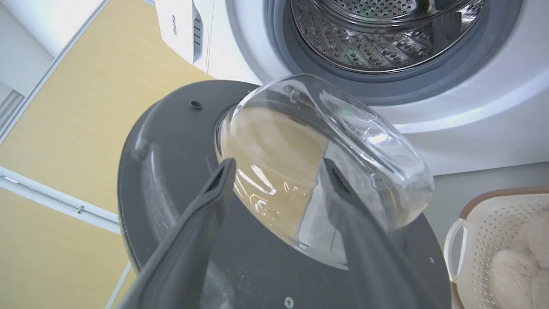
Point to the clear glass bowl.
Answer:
(343, 141)

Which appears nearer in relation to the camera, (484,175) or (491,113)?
(491,113)

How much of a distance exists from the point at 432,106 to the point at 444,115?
1.31 inches

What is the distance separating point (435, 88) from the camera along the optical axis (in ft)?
1.157

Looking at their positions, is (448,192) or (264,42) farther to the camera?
(448,192)

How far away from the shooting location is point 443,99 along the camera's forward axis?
362 millimetres

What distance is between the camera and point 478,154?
44.0cm

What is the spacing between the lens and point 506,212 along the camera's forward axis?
34.0 centimetres

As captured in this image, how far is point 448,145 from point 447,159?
0.067 m

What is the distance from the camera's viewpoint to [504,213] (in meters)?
0.343

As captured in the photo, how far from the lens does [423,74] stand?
351mm

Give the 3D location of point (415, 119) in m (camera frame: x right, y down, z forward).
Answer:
(0.289, -0.065, 0.423)

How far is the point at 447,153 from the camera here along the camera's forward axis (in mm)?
468

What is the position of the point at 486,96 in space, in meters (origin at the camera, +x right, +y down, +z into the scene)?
(0.339, -0.087, 0.320)

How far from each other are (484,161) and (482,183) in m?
0.067

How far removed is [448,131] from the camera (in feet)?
1.327

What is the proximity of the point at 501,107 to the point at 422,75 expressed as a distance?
0.132 metres

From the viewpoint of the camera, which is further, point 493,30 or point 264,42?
point 264,42
